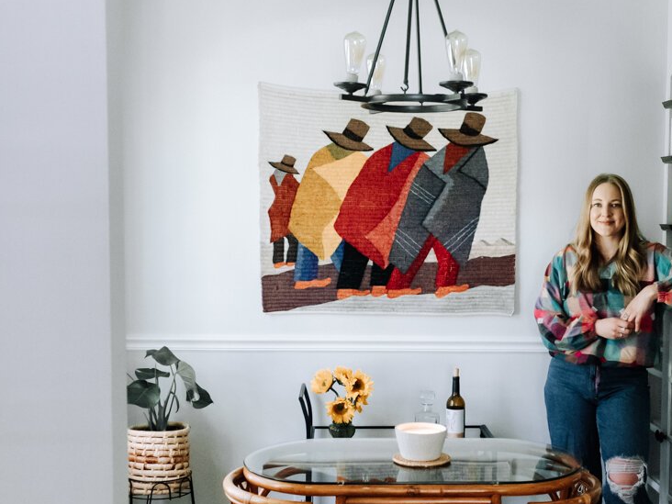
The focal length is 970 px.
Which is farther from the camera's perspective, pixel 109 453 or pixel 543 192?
pixel 543 192

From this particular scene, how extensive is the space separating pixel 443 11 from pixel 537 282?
46.3 inches

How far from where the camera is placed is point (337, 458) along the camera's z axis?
2.99 metres

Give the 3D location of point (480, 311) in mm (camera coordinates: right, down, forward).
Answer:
(599, 247, 3985)

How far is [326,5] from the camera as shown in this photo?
13.2 ft

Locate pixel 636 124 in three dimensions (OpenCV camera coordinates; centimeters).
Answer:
(126, -53, 399)

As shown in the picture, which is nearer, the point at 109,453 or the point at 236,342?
the point at 109,453

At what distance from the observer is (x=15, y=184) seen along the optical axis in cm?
176

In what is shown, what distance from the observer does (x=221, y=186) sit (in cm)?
406

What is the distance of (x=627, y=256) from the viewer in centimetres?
357

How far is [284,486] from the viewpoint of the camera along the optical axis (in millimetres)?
2747

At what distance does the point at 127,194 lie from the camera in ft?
13.4

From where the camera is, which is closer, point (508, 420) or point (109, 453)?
point (109, 453)

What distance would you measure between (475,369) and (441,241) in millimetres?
547

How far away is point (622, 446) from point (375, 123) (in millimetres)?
1599

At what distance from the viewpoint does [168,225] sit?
161 inches

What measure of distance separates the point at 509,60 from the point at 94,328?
267 centimetres

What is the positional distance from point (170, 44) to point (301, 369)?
143 cm

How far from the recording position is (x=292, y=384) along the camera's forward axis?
4035 millimetres

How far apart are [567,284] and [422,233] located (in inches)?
25.7

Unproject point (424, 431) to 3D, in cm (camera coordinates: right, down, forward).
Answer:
(27, 54, 292)
